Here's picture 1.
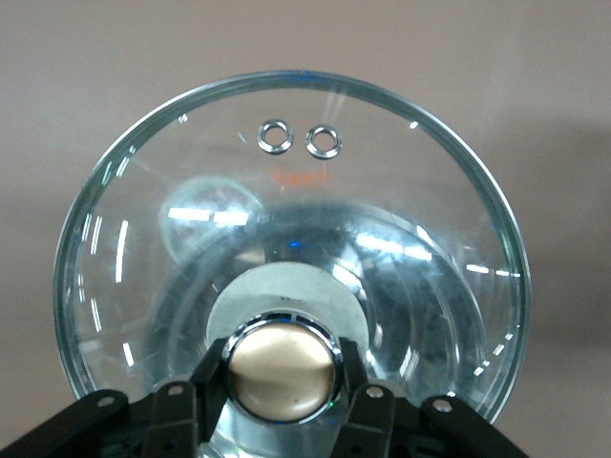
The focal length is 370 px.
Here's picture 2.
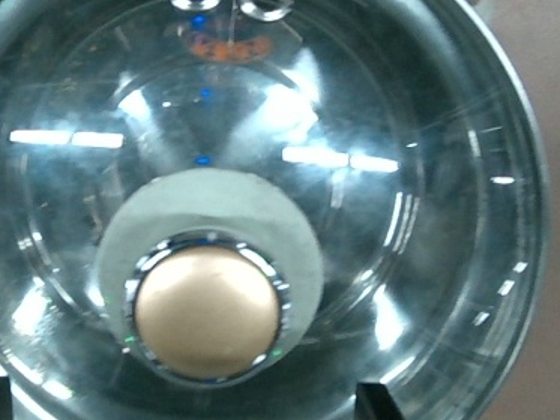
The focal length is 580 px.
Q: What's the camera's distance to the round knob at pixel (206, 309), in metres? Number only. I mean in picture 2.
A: 0.151
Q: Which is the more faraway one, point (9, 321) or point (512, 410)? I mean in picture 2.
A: point (512, 410)
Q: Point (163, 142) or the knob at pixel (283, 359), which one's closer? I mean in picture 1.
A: knob at pixel (283, 359)
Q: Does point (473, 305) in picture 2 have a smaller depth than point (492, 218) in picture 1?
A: No
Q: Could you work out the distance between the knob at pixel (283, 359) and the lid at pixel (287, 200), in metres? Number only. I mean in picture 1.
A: 0.090
